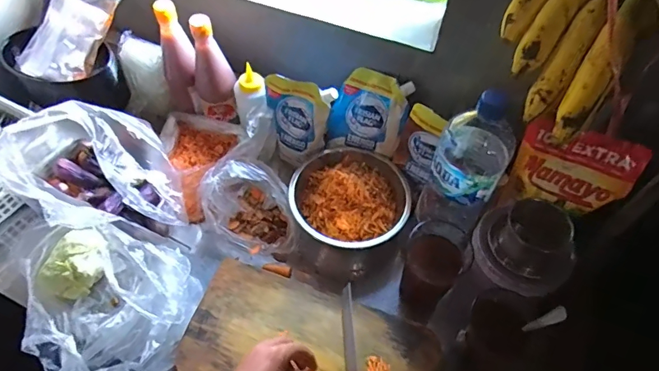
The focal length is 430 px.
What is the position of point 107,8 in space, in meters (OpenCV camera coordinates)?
(-0.378, -0.302, 0.735)

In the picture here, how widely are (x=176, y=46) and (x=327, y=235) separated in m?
0.390

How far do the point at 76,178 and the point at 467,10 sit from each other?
0.642m

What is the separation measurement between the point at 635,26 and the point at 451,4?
0.229 metres

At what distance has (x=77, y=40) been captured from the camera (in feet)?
2.439

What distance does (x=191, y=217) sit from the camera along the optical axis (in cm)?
71.9

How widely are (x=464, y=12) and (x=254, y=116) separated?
1.141 feet

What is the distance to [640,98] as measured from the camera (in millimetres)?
575

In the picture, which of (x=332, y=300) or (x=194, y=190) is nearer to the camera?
(x=332, y=300)

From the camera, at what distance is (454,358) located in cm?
59.7

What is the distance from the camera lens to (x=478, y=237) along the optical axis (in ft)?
1.844

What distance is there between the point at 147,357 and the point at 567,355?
0.612 metres

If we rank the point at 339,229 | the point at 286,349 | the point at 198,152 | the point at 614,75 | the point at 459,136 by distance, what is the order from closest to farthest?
the point at 614,75 < the point at 286,349 < the point at 459,136 < the point at 339,229 < the point at 198,152

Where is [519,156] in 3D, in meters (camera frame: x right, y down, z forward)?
(0.255, -0.040, 0.580)

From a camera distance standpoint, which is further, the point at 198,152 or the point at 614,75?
the point at 198,152

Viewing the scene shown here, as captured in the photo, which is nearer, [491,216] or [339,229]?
[491,216]

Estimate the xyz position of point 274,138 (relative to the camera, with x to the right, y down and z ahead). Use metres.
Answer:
(-0.093, -0.079, 0.730)

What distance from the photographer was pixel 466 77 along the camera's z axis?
25.11 inches

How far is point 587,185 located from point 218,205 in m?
0.528

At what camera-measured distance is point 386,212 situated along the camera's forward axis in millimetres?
700

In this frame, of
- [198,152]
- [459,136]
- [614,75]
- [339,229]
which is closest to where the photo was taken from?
[614,75]

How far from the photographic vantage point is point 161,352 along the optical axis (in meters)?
0.590

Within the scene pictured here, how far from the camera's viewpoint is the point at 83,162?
2.391 feet
